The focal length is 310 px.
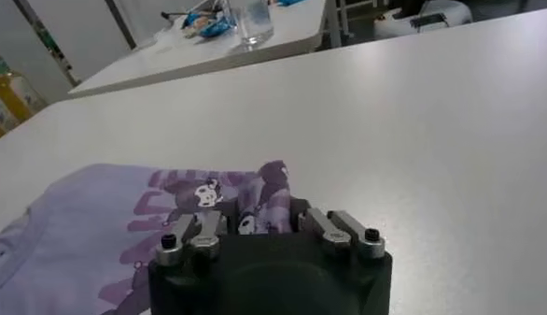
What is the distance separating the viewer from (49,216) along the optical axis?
0.919 feet

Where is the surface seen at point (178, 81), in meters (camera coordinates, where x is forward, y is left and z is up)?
(0.544, 0.167, 0.133)

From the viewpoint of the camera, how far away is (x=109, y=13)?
1.81 meters

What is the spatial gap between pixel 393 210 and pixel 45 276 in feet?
0.84

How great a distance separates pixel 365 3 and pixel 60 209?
12.362 ft

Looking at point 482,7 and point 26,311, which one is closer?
point 26,311

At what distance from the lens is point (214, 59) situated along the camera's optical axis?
59.0 centimetres

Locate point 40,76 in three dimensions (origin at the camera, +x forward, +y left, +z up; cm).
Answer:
(80.3, 61.2, 21.3)

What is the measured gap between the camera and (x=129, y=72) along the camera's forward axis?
2.317ft

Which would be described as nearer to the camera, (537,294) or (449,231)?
(537,294)

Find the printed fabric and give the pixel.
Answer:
(266, 194)

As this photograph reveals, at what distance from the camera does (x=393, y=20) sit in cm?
198.5

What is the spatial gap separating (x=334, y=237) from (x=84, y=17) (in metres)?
1.98

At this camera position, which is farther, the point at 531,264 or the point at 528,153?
the point at 528,153

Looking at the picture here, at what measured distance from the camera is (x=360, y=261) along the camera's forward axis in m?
0.16

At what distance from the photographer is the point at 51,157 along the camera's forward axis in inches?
17.12

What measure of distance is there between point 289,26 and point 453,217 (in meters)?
0.53

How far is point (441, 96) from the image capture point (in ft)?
0.96
